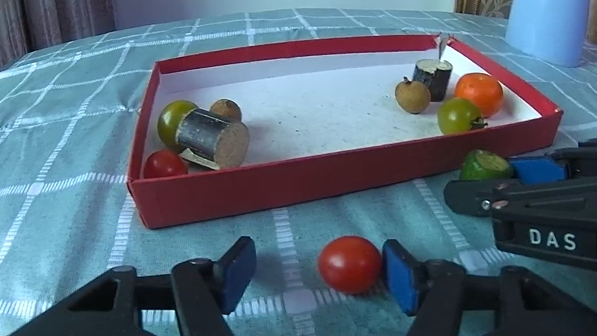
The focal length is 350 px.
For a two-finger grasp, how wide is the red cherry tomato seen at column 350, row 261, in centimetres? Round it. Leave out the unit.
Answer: 3
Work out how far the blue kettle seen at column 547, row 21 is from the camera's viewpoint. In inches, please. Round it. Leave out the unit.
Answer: 18
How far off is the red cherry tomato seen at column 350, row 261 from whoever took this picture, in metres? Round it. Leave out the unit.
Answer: 0.14
